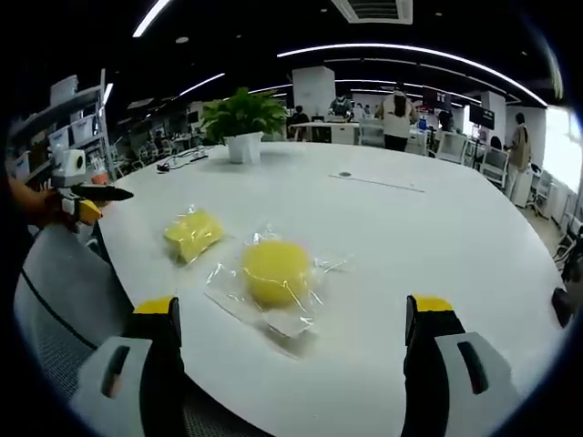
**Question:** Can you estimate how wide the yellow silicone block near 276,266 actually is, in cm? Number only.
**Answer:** 7.1

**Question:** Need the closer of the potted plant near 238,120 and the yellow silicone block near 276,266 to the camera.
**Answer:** yellow silicone block

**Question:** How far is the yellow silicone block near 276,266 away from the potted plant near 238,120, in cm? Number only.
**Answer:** 67.2

